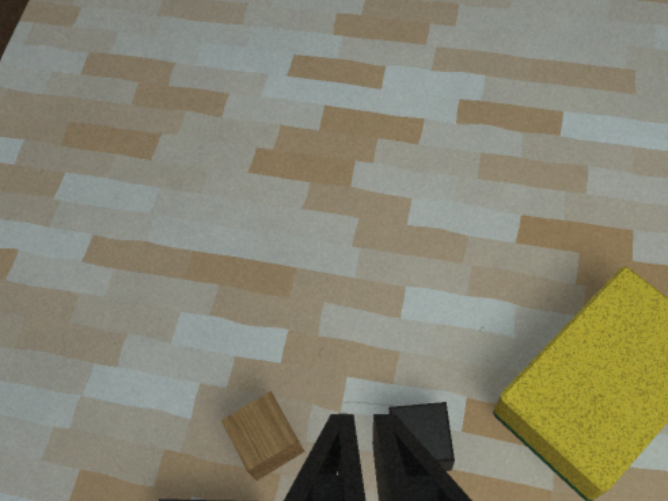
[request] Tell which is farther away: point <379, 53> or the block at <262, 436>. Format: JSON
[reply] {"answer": "point <379, 53>"}
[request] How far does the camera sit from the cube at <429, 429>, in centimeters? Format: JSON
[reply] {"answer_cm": 40.3}
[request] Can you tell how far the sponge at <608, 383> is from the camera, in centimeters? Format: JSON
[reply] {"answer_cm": 39.8}
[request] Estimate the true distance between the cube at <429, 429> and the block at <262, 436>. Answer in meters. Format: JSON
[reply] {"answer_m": 0.085}
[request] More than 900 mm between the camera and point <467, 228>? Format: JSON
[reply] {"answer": false}
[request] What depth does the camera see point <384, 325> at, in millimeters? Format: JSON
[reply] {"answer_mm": 460}
